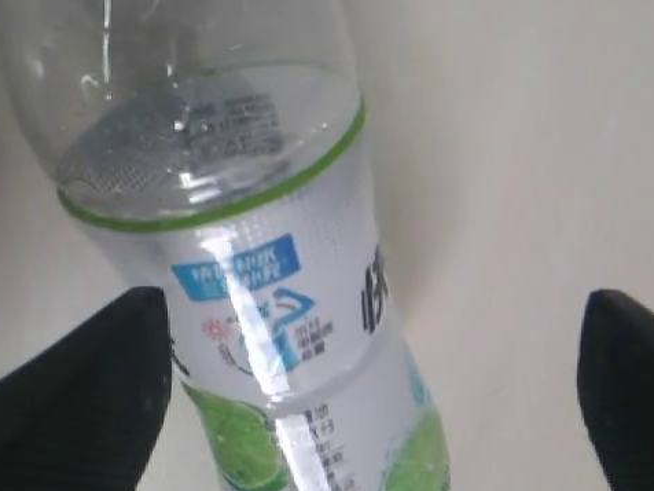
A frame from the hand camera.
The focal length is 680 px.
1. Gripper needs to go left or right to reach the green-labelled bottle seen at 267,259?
left
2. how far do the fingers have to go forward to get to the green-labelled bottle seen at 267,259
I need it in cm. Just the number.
1.6
